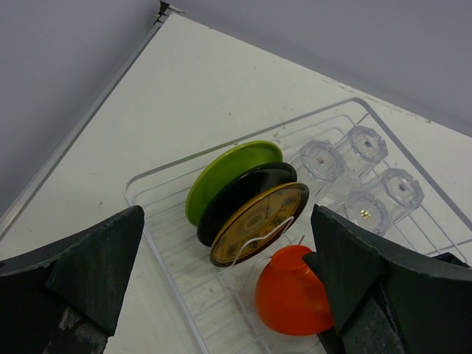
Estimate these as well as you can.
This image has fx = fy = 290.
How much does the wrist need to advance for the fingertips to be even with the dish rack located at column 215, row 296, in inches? Approx. 2.2 in.
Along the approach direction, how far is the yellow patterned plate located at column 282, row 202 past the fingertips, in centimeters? Something like 13.2 cm.
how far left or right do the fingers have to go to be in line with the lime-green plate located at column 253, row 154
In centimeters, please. Estimate: 2.4 cm to the right.
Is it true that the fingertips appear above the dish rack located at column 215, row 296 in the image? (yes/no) Yes.
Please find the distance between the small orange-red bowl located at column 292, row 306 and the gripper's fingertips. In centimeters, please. About 18.9 cm.
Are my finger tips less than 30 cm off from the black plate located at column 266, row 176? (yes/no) yes
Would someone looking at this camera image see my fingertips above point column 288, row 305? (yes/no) Yes.
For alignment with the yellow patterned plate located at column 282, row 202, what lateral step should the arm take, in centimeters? I'd say 6.0 cm to the right.
